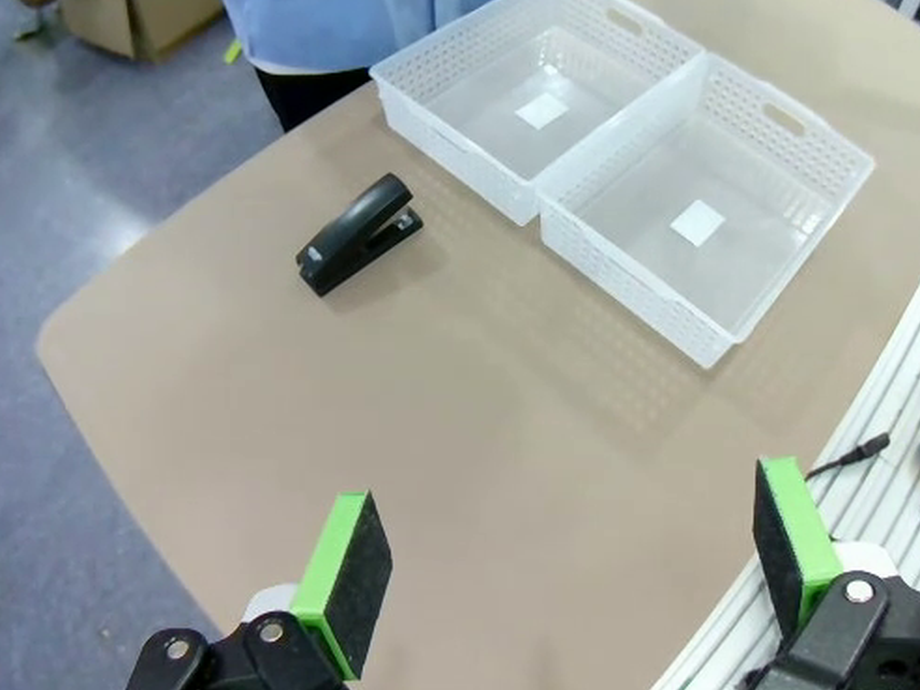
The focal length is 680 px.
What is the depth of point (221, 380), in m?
0.53
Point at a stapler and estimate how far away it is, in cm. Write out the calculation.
Location: (359, 232)
Edge pixels: (299, 275), (412, 194)
Apparent span = sqrt((412 - 299)^2 + (275 - 194)^2) = 139 px
Actual span: about 11.9 cm
Depth = focal length * actual span / apparent span = 680 * 11.9 / 139 = 58.2 cm
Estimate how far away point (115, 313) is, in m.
0.56
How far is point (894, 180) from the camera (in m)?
0.71
